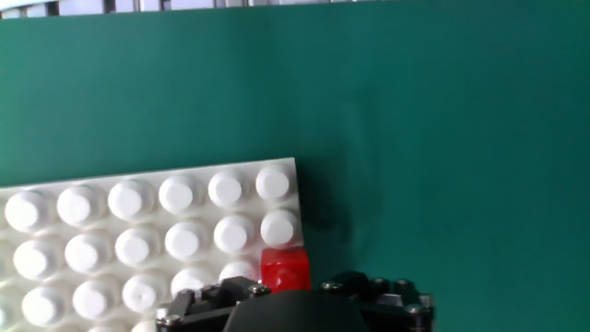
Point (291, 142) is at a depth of 0.311m.
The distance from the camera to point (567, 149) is 0.337m.
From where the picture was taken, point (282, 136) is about 0.310m away.
